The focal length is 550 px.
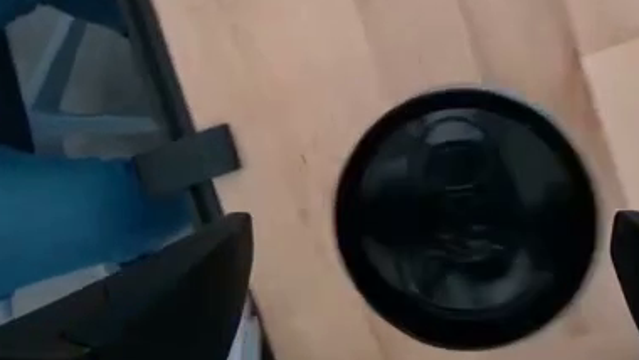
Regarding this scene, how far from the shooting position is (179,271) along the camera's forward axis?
8.3 centimetres

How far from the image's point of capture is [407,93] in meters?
0.261

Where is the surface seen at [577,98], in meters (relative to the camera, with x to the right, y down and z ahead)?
(0.119, -0.037, 0.237)

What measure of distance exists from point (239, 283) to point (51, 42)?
1170 millimetres

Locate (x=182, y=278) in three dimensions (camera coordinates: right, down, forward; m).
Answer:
(-0.019, 0.014, 0.082)

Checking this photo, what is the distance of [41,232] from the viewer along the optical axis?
27.26 inches

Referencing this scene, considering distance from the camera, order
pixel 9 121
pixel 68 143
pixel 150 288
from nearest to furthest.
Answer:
pixel 150 288
pixel 9 121
pixel 68 143

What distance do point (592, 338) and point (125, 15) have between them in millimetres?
290

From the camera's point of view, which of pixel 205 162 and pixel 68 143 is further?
pixel 68 143

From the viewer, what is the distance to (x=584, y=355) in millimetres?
254

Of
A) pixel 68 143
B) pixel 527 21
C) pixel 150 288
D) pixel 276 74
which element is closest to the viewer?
pixel 150 288

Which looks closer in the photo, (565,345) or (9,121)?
(565,345)

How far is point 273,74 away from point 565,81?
14.3 cm

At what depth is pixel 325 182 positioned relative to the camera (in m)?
0.281

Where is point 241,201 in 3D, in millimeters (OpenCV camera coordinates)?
(-40, 10, 296)

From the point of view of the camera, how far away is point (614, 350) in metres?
0.249

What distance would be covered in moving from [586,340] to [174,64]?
25.0 centimetres

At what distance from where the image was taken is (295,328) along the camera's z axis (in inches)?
11.72

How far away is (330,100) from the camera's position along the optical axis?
27.4 centimetres

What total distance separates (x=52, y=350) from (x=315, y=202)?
0.734 ft

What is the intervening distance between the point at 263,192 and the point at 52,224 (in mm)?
495

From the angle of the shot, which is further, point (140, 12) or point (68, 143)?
point (68, 143)

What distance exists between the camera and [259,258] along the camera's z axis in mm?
298
